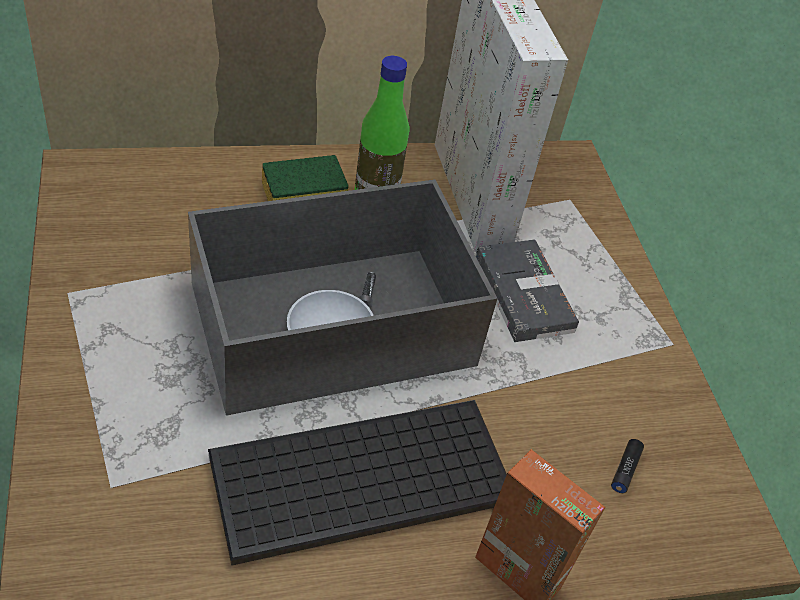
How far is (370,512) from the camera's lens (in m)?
0.97

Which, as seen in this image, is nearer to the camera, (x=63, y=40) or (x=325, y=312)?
(x=325, y=312)

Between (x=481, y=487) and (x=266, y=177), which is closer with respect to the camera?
(x=481, y=487)

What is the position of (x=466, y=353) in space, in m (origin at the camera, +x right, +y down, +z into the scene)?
(0.077, 0.062, 1.108)

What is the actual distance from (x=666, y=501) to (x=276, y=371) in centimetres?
44.6

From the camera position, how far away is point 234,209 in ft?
3.58

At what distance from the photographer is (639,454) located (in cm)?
106.1

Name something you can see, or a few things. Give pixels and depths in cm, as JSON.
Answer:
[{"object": "bolt", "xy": [368, 289], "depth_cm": 117.4}, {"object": "sponge", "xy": [302, 177], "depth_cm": 127.1}]

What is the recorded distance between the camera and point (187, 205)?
1.26 metres

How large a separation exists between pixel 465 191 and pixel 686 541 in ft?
1.74

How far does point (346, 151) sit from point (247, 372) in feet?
1.57

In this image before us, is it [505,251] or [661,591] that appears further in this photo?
[505,251]

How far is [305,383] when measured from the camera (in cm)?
104.9

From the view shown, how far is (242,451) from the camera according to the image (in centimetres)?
99.8

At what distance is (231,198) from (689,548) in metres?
0.71

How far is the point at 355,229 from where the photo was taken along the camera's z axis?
3.872 ft

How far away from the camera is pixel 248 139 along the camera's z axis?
1.50 meters

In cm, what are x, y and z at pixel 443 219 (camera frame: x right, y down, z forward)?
(5.2, -9.6, 114.8)
